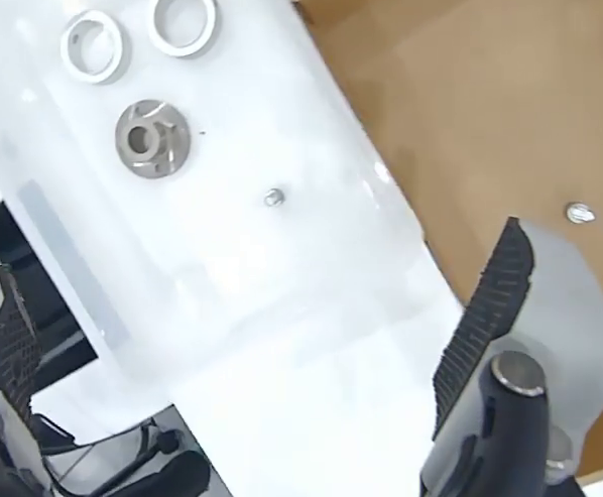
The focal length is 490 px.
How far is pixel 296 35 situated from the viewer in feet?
0.768

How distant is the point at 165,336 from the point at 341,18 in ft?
0.883

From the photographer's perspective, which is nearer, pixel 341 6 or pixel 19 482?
pixel 19 482

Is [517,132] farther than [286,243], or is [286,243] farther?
[286,243]

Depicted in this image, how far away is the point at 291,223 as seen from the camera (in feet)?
1.135

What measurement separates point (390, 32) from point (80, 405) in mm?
794

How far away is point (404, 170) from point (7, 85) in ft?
0.934

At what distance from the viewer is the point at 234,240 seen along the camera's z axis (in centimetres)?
35.7

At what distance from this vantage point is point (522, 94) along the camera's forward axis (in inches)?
11.80

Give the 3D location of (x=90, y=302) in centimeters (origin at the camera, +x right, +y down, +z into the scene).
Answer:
(-13.4, 3.4, 29.0)

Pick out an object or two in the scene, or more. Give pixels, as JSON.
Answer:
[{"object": "clear bin", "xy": [252, 57]}]

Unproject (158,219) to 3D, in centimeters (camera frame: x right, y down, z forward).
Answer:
(-11.4, -2.2, 36.2)

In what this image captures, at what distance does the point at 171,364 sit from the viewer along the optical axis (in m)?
0.390

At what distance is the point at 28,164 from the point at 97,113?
0.234ft

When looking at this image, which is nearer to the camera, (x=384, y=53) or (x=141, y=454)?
(x=384, y=53)

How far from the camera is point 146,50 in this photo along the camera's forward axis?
1.093 ft

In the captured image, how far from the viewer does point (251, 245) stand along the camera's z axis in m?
0.355

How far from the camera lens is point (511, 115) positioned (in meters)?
0.303
